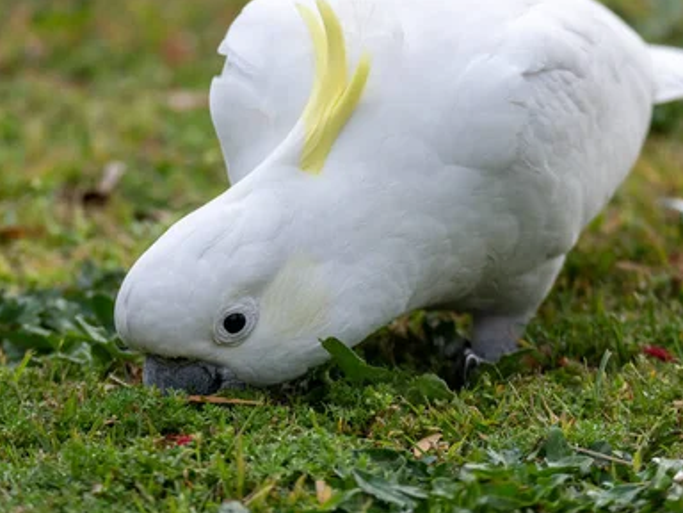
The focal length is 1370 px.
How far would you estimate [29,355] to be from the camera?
333 cm

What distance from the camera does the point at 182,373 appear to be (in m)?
2.94

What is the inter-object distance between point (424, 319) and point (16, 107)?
255 centimetres

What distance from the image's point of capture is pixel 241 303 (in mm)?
2813

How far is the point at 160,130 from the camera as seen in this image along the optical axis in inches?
210

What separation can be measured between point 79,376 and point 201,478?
0.72 meters

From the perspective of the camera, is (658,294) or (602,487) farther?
(658,294)

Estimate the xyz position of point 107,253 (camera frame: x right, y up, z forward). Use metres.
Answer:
(-0.71, 0.01, 4.20)

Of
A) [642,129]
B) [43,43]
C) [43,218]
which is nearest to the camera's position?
[642,129]

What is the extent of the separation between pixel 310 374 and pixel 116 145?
91.1 inches

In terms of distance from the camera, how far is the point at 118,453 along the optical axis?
107 inches

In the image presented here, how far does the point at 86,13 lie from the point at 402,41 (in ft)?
11.8

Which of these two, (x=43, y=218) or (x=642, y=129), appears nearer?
(x=642, y=129)

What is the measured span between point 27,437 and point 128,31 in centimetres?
364

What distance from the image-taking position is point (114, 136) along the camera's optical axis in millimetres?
5283

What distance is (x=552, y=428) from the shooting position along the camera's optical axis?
9.19 ft

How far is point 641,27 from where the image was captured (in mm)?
5948

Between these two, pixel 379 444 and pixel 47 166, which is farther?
pixel 47 166

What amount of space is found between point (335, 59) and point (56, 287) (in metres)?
1.33

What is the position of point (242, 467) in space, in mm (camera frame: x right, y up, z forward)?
(-193, -413, 2688)

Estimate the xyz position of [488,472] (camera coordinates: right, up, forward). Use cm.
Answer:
(28, -41, 261)

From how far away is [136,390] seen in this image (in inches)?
116

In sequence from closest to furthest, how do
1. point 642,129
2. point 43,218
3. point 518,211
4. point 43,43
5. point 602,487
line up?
point 602,487, point 518,211, point 642,129, point 43,218, point 43,43
